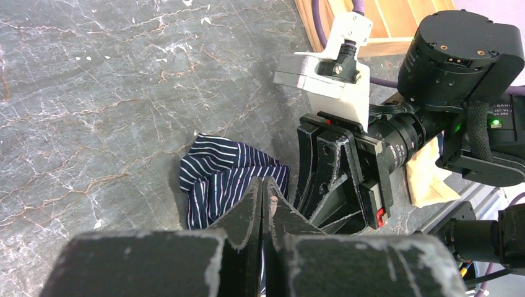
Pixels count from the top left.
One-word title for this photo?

Robotics

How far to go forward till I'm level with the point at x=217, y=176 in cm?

5.5 cm

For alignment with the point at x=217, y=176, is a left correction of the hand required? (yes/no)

yes

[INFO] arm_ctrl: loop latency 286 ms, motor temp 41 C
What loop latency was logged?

The logged loop latency was 286 ms.

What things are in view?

Striped cloth, robot arm, dark gripper fingers, marbled grey surface, yellowish cloth, purple cable, wooden item

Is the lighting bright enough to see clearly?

Yes, the scene is lit well enough to see the striped cloth and robot arm clearly.

